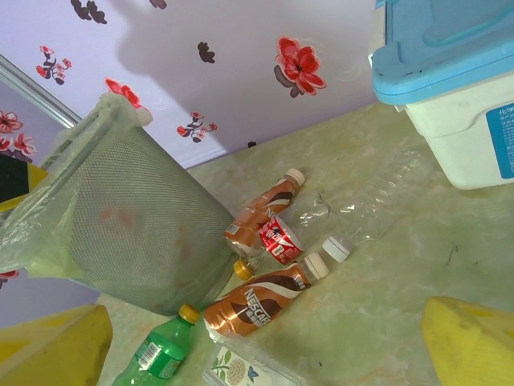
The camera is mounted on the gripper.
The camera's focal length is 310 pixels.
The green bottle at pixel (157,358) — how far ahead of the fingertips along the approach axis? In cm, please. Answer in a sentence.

The green bottle at pixel (157,358) lies ahead of the gripper tips, along the gripper axis, by 21.8 cm.

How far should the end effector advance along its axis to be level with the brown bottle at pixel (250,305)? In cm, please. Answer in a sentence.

Along the tool axis, the brown bottle at pixel (250,305) sits beyond the tool tip by 21.3 cm.

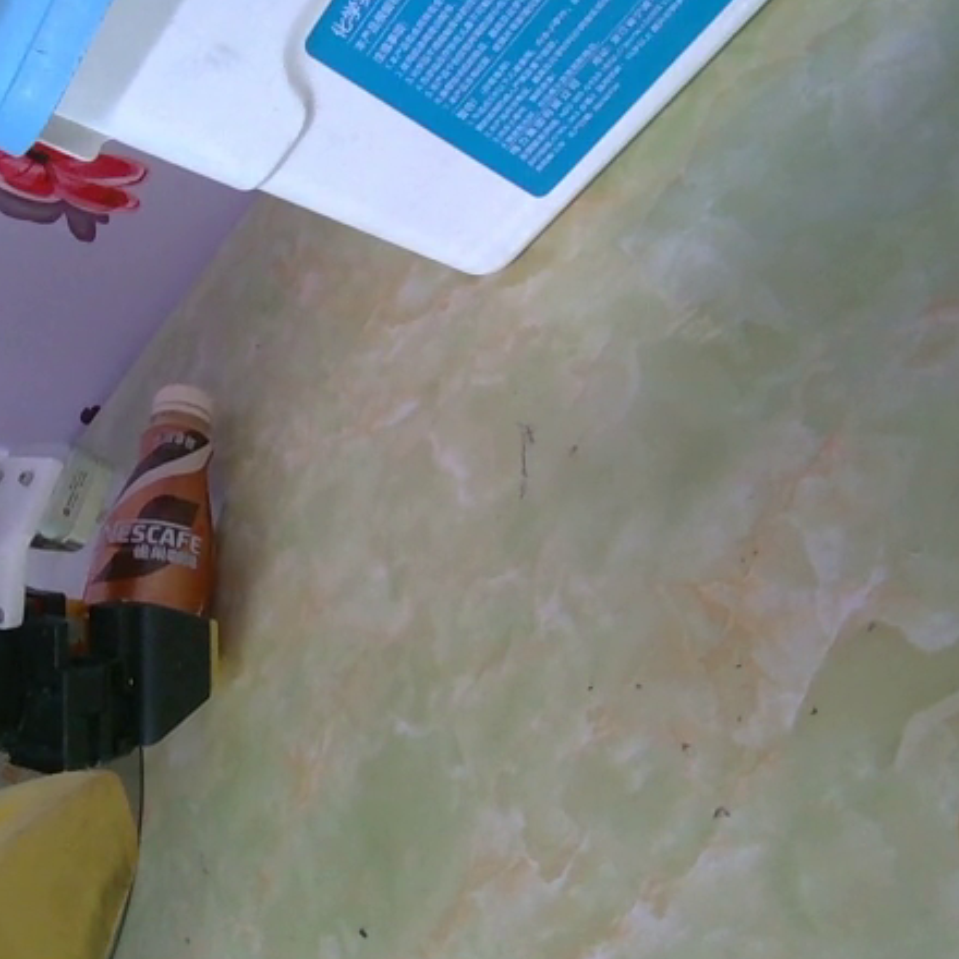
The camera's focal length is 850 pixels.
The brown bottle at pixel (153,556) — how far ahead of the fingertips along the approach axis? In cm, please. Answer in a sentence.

The brown bottle at pixel (153,556) lies ahead of the gripper tips, along the gripper axis, by 29.8 cm.

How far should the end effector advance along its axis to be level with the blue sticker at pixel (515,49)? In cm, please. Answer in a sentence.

Along the tool axis, the blue sticker at pixel (515,49) sits beyond the tool tip by 21.1 cm.

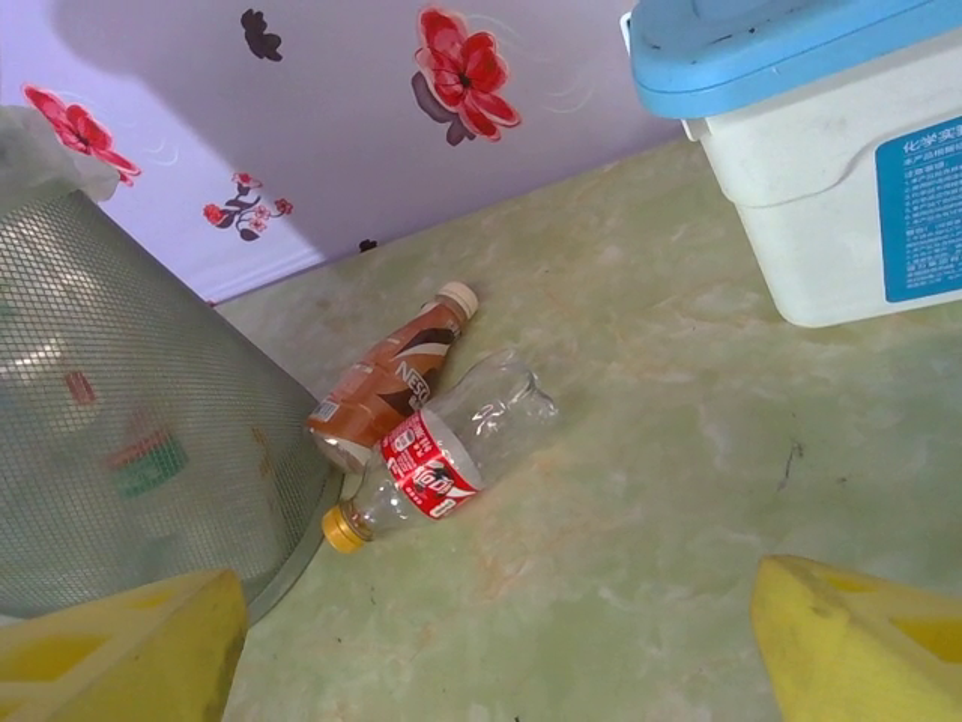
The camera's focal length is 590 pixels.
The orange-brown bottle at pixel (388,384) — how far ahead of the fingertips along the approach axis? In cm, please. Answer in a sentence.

The orange-brown bottle at pixel (388,384) lies ahead of the gripper tips, along the gripper axis, by 29.0 cm.

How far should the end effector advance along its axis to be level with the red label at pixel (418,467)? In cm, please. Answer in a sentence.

Along the tool axis, the red label at pixel (418,467) sits beyond the tool tip by 20.6 cm.

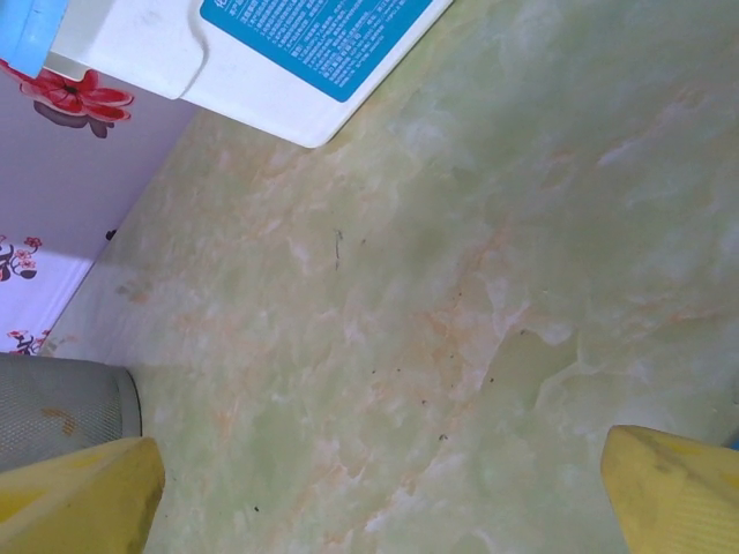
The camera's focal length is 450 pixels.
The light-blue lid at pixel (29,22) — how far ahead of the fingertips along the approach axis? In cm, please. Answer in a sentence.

The light-blue lid at pixel (29,22) lies ahead of the gripper tips, along the gripper axis, by 13.9 cm.

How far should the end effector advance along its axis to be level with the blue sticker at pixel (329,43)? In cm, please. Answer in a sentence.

Along the tool axis, the blue sticker at pixel (329,43) sits beyond the tool tip by 21.1 cm.

